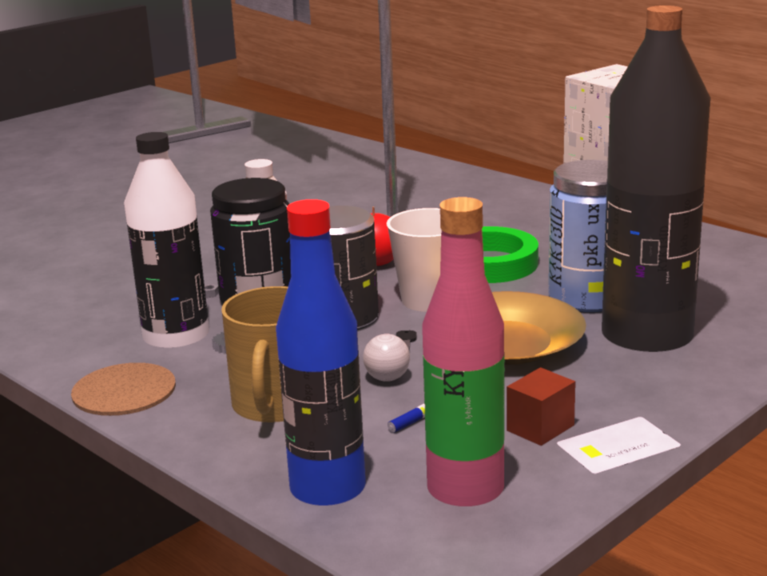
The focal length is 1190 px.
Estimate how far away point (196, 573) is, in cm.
237.4
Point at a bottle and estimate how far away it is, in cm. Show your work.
Pixel: (463, 367)
Endpoints: (462, 198), (462, 506)
Size in pixels = 506 - 198 = 308 px
True size ≈ 23.6 cm
Depth = focal length * true size / size in pixels = 1190 * 23.6 / 308 = 91.2 cm
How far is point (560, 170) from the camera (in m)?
1.187
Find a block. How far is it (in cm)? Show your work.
Pixel: (540, 406)
Endpoints: (540, 367), (540, 445)
Size in pixels = 445 - 367 = 78 px
True size ≈ 6.8 cm
Depth = focal length * true size / size in pixels = 1190 * 6.8 / 78 = 103.7 cm
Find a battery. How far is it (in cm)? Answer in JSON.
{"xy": [407, 419], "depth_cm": 100.5}
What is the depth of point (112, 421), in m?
1.040
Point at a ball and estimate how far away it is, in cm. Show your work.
Pixel: (386, 358)
Endpoints: (370, 341), (403, 374)
Size in pixels = sqrt((403 - 370)^2 + (374 - 341)^2) = 47 px
True size ≈ 4.2 cm
Depth = focal length * true size / size in pixels = 1190 * 4.2 / 47 = 106.3 cm
